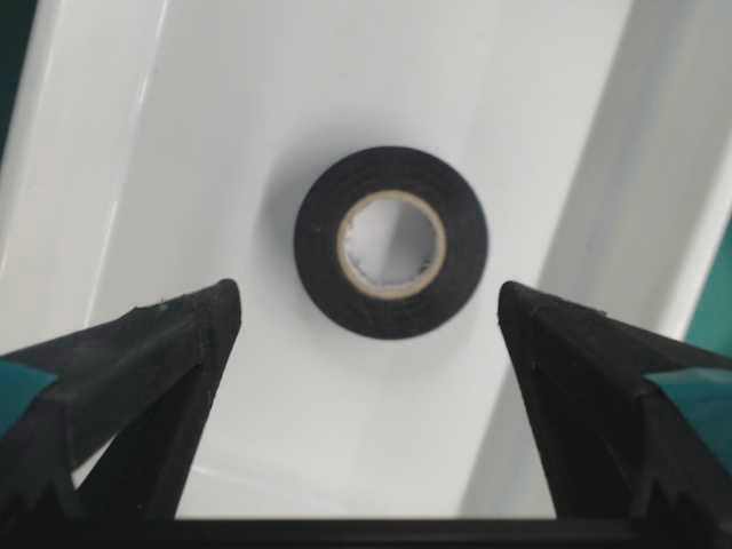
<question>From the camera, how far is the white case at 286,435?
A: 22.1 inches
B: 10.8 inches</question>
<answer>B</answer>
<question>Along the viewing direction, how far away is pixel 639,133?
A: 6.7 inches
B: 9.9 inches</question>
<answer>B</answer>
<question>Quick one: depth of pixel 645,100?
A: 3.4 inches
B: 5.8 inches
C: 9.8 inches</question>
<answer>C</answer>
